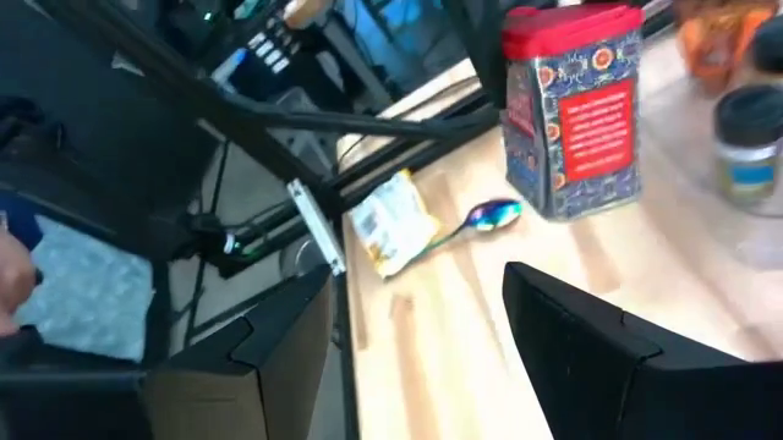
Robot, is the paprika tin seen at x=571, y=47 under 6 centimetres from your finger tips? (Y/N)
N.
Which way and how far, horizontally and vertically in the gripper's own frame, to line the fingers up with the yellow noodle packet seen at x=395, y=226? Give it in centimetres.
Left: 0.3 centimetres, then down: 14.2 centimetres.
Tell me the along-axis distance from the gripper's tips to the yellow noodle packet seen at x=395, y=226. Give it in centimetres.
39.5 centimetres.
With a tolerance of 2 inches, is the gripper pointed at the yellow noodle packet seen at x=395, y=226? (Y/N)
N.
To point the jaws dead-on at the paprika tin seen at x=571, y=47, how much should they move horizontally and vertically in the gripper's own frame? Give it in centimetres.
Right: 5.6 centimetres, then up: 6.3 centimetres.
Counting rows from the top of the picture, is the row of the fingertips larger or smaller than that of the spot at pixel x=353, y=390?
Smaller.
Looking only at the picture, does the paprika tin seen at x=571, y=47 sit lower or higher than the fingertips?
Higher.
